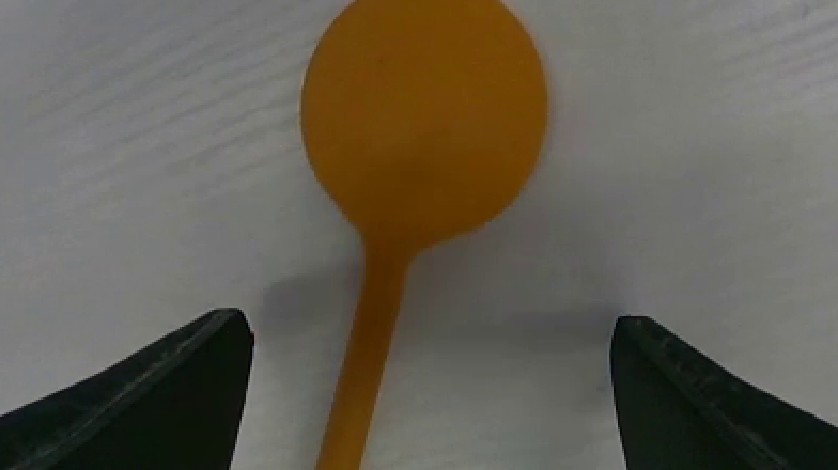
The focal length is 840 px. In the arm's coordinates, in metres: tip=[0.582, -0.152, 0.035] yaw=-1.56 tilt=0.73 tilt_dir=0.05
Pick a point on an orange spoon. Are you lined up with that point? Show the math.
Orange spoon: pixel (422, 114)
Spot straight below the gripper: (429, 326)
Gap right in the picture ≈ -0.001 m
Gap up in the picture ≈ 0.038 m
Picture right, in the arm's axes = (cos(yaw), sin(yaw)) = (cos(-1.56), sin(-1.56)) = (0.011, -1.000)
Picture up, in the arm's axes = (-sin(yaw), cos(yaw)) = (1.000, 0.011)
Move = gap right × picture right + gap up × picture up = -0.001 × (0.011, -1.000) + 0.038 × (1.000, 0.011) = (0.038, 0.001) m
Target = tip + move = (0.582, -0.152) + (0.038, 0.001) = (0.620, -0.151) m
Distance to move = √(0.038² + 0.001²) = 0.038 m
Lined up (within 0.02 m)? 0.038 ≥ 0.02, so no
